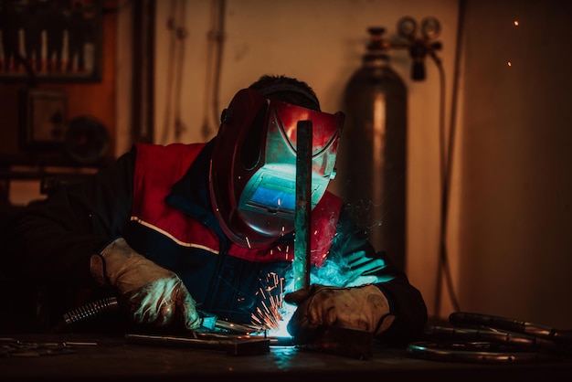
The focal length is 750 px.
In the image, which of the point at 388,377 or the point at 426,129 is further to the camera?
the point at 426,129

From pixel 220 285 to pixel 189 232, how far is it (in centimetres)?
19

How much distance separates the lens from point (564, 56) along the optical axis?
135 inches

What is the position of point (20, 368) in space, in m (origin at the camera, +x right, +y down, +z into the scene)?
(-0.49, 0.33, 1.38)

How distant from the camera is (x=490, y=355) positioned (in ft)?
5.21

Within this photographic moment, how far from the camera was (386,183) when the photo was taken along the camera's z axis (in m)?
4.16

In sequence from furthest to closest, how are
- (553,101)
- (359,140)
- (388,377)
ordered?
(359,140), (553,101), (388,377)

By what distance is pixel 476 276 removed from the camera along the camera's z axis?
4367 mm

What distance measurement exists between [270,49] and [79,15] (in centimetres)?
110

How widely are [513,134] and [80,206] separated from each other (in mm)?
2473

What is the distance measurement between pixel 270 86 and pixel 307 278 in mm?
718

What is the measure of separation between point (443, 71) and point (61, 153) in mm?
2309

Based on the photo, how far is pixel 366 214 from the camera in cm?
265

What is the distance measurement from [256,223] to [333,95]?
2379mm

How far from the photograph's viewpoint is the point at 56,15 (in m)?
4.25

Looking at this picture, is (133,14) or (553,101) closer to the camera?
(553,101)

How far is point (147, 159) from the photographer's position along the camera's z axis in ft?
8.13

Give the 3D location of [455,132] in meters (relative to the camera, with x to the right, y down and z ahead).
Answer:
(1.04, -0.36, 4.62)

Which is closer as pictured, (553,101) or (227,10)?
(553,101)

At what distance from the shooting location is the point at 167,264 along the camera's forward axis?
92.0 inches

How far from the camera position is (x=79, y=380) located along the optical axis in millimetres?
1289

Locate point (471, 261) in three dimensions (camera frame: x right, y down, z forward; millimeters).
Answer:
(1093, 418, 4438)

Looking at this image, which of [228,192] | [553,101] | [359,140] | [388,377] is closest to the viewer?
[388,377]
